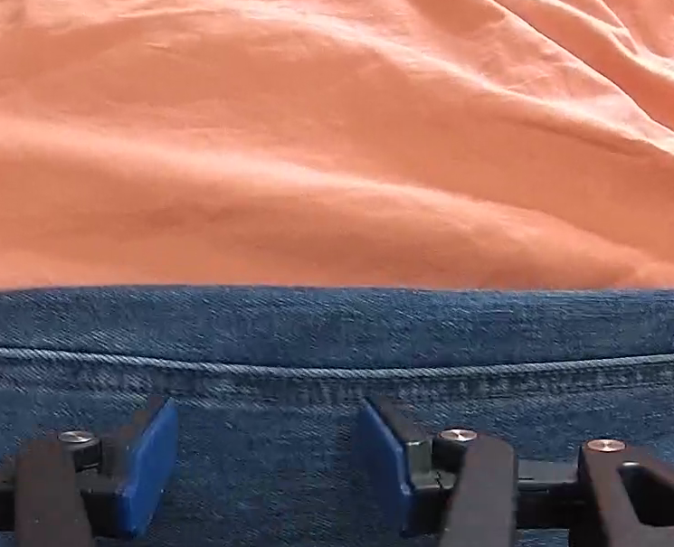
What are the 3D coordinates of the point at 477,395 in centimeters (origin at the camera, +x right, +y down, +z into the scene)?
(3.8, 3.3, 17.9)

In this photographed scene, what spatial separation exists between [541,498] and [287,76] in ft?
0.69

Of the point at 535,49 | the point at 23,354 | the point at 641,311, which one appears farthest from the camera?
the point at 535,49

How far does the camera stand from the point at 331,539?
6.18 inches

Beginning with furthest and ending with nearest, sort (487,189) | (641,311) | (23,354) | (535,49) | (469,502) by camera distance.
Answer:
1. (535,49)
2. (487,189)
3. (641,311)
4. (23,354)
5. (469,502)

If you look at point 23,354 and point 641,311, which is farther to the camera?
point 641,311

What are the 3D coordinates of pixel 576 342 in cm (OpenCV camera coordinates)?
(7.0, 2.0, 18.8)

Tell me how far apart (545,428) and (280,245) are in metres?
0.10

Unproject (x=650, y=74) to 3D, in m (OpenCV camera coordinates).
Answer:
(0.153, -0.093, 0.291)

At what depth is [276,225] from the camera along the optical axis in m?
0.22

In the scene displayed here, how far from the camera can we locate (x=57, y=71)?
0.27 m

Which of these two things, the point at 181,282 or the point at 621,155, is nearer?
the point at 181,282

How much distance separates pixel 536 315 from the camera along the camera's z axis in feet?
0.62

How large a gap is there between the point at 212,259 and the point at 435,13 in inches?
7.11

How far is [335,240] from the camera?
220mm

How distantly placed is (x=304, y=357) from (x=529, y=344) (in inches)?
2.54

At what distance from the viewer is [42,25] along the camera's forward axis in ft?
0.92

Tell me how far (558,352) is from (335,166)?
0.10m

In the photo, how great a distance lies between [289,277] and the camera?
0.21m

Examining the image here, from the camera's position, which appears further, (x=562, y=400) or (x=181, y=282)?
(x=181, y=282)

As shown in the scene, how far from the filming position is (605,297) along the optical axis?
0.632 feet

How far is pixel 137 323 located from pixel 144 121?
0.11m

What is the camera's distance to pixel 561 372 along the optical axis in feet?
0.61
